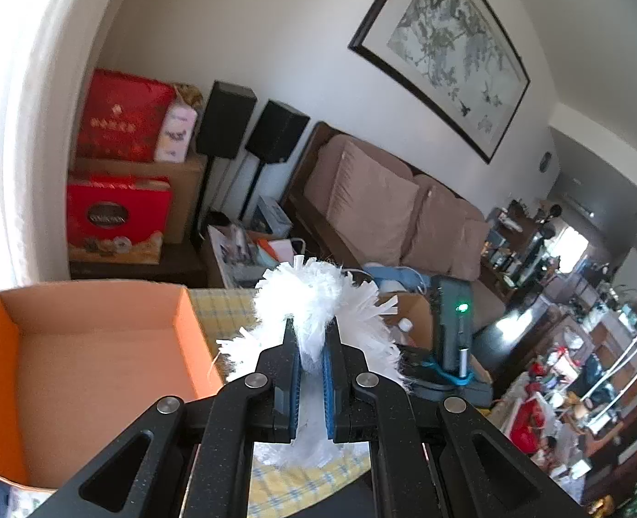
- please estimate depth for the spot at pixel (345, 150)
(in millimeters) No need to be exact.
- In camera coordinates, the spot at pixel (345, 150) has a depth of 1141 millimetres.
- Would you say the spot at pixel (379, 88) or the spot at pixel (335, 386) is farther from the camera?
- Seen from the camera, of the spot at pixel (379, 88) and the spot at pixel (335, 386) the further one is the spot at pixel (379, 88).
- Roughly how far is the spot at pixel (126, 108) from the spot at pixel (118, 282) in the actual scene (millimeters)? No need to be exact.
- The spot at pixel (126, 108) and the spot at pixel (118, 282) sit about 460 millimetres from each other.
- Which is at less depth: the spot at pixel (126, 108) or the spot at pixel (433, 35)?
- The spot at pixel (126, 108) and the spot at pixel (433, 35) differ in depth, and the closer of them is the spot at pixel (126, 108).
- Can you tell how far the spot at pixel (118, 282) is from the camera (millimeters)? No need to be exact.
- The camera sees the spot at pixel (118, 282) at a depth of 306 millimetres.
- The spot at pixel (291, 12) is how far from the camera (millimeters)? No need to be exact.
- Along the camera's viewing axis, the spot at pixel (291, 12) is 773 millimetres out.
